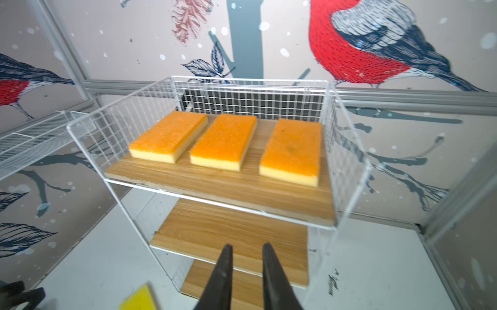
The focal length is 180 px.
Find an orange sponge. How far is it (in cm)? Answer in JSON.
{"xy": [290, 156], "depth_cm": 21.4}
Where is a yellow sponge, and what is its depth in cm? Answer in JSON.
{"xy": [145, 299], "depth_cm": 45.2}
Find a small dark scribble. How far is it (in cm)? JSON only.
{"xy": [332, 280], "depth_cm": 48.6}
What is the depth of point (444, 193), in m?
0.53
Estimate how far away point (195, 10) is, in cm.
44.5
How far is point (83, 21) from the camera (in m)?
0.52
